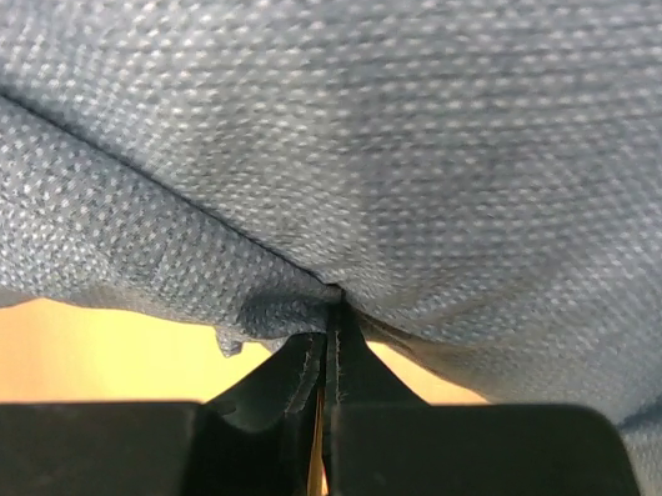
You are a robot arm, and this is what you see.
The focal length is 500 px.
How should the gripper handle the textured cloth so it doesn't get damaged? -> Pinch it gently, without yanking.
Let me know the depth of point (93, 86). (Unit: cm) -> roughly 8.8 cm
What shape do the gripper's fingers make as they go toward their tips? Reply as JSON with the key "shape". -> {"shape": "tapered to a point"}
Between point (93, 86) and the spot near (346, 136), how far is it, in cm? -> roughly 4.6 cm
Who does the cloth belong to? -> Can't tell from the photo.
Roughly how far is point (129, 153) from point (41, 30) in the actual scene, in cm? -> roughly 2.4 cm
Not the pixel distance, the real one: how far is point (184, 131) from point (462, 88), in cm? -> roughly 4.8 cm
